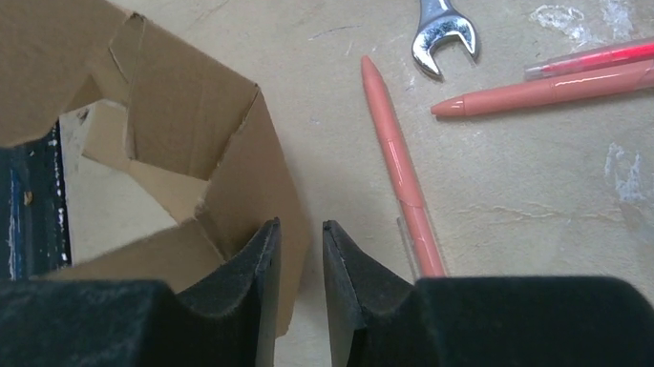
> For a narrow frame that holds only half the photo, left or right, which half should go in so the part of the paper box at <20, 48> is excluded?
Right
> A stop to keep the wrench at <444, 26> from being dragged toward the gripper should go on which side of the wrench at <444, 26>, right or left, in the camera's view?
Left
